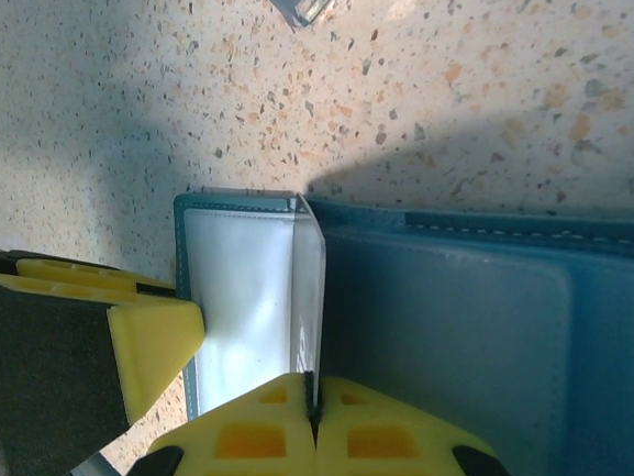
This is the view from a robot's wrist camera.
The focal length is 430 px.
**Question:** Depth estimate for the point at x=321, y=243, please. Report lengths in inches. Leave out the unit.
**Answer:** 4.0

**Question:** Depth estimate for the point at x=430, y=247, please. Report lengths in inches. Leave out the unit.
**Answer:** 3.6

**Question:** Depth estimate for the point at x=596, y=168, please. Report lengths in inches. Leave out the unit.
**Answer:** 2.9

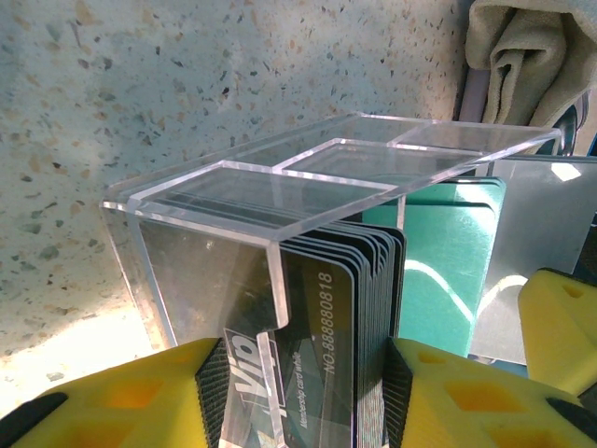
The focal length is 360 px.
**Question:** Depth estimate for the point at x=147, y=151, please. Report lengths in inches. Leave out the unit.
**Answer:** 3.6

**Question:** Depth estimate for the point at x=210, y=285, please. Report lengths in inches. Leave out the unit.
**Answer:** 3.3

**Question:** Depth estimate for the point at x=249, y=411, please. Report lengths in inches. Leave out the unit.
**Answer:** 3.9

